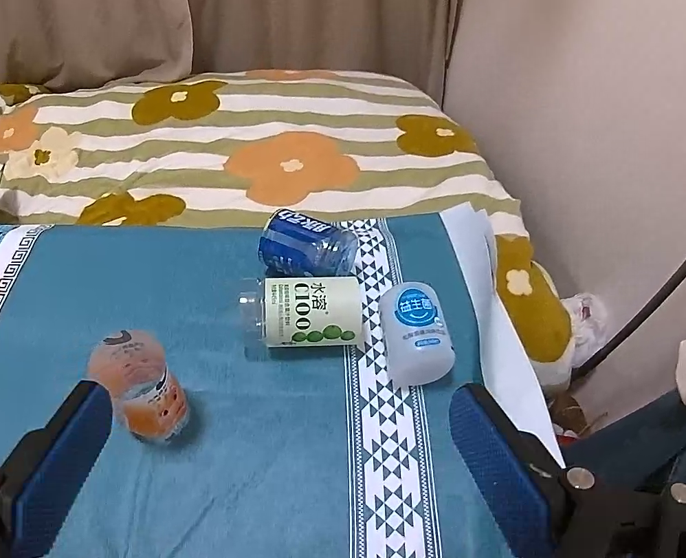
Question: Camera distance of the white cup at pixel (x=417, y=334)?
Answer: 34.5 cm

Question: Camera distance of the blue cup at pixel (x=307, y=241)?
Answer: 40.6 cm

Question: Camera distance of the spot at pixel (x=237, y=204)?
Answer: 81.1 cm

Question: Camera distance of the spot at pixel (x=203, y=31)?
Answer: 122.6 cm

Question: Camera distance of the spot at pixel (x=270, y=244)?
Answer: 41.2 cm

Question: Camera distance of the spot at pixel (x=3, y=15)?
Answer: 90.3 cm

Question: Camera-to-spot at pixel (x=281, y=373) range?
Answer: 37.2 cm

